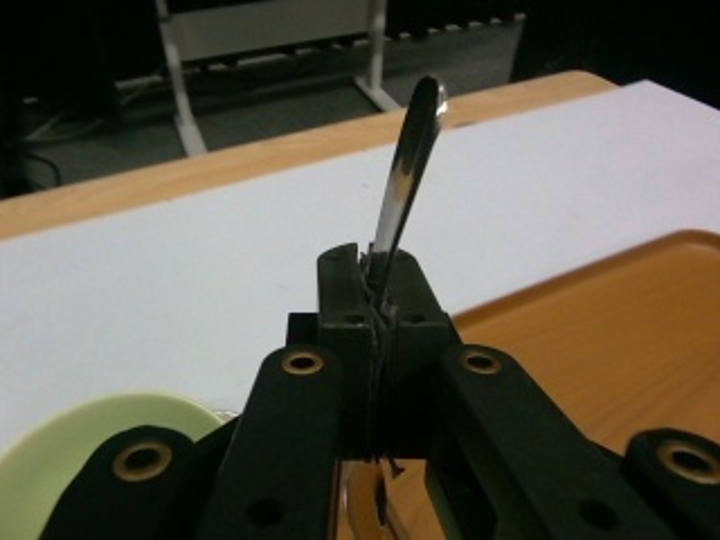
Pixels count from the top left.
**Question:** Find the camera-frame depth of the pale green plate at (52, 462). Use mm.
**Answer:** The estimated depth of the pale green plate at (52, 462) from the camera is 205 mm.

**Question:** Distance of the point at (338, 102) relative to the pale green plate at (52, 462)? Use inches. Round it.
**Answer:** distance from the pale green plate at (52, 462) to the point at (338, 102) is roughly 71 in

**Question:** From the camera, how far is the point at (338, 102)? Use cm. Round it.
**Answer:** The distance between the lens and the point at (338, 102) is 187 cm.

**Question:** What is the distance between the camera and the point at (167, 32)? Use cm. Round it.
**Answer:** Relative to the camera, the point at (167, 32) sits at a depth of 146 cm.

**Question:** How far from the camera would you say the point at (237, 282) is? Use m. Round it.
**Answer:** From where the picture was taken, the point at (237, 282) is about 0.36 m away.

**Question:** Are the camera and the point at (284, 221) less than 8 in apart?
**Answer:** No.

